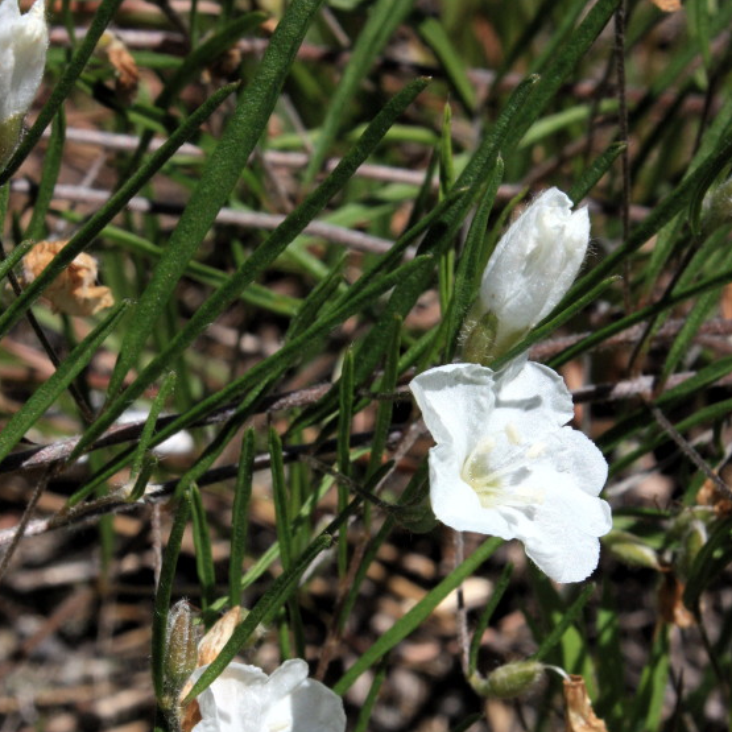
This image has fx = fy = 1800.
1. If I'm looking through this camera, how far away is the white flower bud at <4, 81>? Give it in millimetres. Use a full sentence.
Seen from the camera, the white flower bud at <4, 81> lies at a depth of 182 millimetres.
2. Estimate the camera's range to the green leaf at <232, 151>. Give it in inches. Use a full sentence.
The green leaf at <232, 151> lies at roughly 7.0 inches from the camera.
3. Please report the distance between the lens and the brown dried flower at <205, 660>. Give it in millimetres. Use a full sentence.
Along the camera's viewing axis, the brown dried flower at <205, 660> is 187 millimetres out.
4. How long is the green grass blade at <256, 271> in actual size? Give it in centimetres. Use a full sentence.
The estimated length of the green grass blade at <256, 271> is 5.0 centimetres.
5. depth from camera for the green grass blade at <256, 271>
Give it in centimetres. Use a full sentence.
The distance between the lens and the green grass blade at <256, 271> is 18.1 centimetres.
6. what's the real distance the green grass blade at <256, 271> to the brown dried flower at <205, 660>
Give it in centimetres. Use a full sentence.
The brown dried flower at <205, 660> lies at a distance from the green grass blade at <256, 271> of about 4.0 centimetres.
